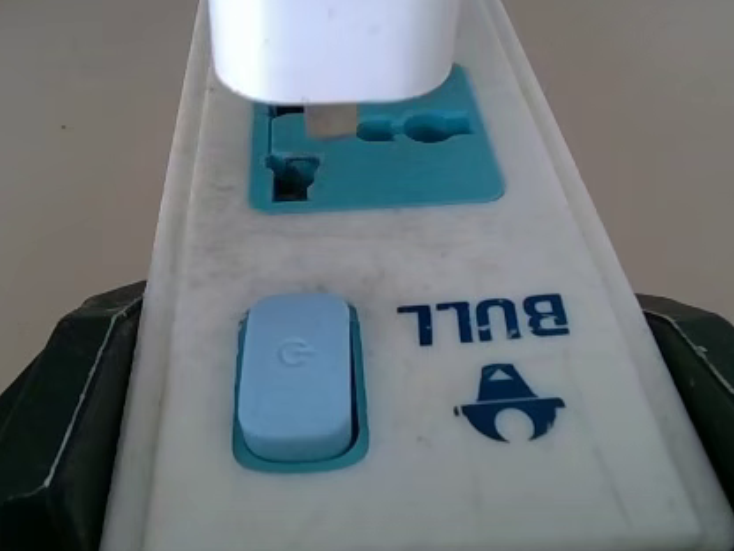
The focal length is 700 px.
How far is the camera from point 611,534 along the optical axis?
0.213 ft

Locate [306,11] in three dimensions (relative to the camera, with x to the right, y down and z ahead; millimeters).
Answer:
(-6, -28, 71)

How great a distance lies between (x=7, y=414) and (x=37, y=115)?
12.3cm

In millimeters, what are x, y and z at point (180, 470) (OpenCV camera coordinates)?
(-18, 18, 66)

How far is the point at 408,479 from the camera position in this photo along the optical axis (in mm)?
67

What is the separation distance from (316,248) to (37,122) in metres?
0.114

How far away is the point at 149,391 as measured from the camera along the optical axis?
0.071 meters

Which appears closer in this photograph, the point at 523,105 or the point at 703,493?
the point at 703,493

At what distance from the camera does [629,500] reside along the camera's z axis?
0.066m

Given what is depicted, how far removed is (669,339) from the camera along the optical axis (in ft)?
0.261

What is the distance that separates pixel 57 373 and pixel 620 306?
6.1 centimetres

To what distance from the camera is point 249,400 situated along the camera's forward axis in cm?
6.7

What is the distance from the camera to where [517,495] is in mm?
66

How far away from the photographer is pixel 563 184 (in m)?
0.094

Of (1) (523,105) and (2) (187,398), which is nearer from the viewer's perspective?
(2) (187,398)

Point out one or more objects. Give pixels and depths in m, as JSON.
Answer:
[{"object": "blue socket", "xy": [371, 158], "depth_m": 0.093}, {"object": "switch", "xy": [292, 373], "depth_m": 0.069}, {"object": "power strip", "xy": [381, 327], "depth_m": 0.077}]

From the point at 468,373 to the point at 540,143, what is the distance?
3.9 cm
